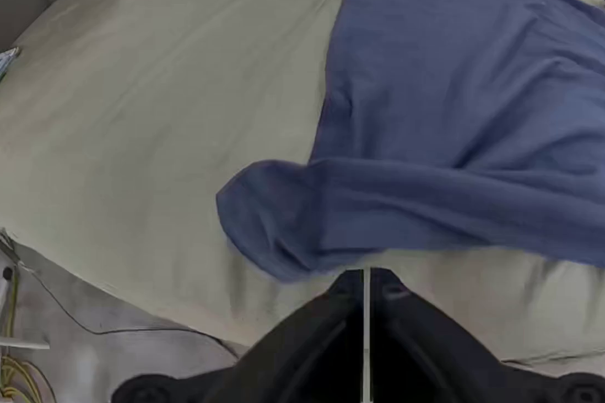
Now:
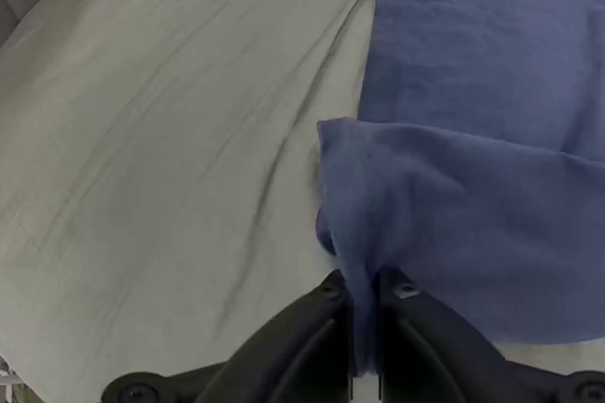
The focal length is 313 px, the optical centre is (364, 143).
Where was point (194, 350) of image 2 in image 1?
[203, 186]
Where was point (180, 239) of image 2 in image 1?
[203, 121]
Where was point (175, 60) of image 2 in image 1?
[201, 28]
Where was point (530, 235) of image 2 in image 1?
[437, 122]
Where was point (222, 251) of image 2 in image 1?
[233, 125]
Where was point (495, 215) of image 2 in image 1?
[411, 108]
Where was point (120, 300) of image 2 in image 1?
[151, 163]
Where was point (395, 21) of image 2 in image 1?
[354, 8]
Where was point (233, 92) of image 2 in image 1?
[244, 45]
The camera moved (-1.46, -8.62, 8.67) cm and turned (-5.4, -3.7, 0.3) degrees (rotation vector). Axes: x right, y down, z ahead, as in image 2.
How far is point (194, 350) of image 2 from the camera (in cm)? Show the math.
In image 1: (203, 186)
Lens distortion: too large to triangulate
Depth by eye ≈ 11.1 cm
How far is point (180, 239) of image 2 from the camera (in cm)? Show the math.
In image 1: (203, 121)
Lens distortion: too large to triangulate
Depth by eye ≈ 13.8 cm
